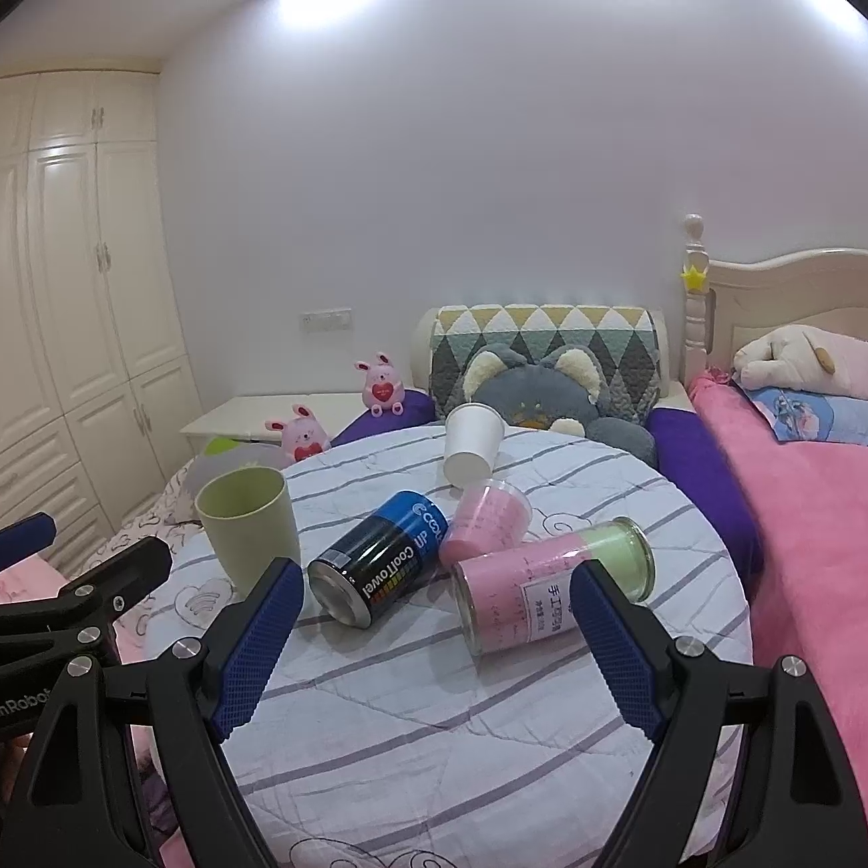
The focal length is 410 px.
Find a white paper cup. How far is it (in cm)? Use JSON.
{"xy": [472, 443], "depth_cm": 44.1}
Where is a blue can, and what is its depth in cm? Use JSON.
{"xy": [382, 567], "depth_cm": 28.6}
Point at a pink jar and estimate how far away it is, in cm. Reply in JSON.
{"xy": [547, 585], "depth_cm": 23.7}
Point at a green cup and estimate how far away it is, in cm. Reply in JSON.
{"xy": [248, 527], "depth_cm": 27.3}
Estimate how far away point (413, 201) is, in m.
1.155
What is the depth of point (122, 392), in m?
1.502
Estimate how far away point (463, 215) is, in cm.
113.2
